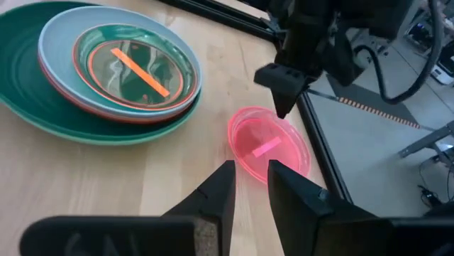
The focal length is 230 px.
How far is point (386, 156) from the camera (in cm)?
225.9
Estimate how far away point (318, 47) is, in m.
0.279
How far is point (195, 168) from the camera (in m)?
0.307
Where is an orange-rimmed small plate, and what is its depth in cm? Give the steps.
Position in the image: (135, 67)
Edges: (77, 39), (192, 97)
Size in pixels = √((192 - 77)² + (97 - 39)²) = 129 px
True size ≈ 15.8 cm
Depth = focal length × true size / size in pixels = 230 × 15.8 / 129 = 28.2 cm
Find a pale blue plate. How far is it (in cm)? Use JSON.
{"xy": [64, 35], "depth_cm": 27.6}
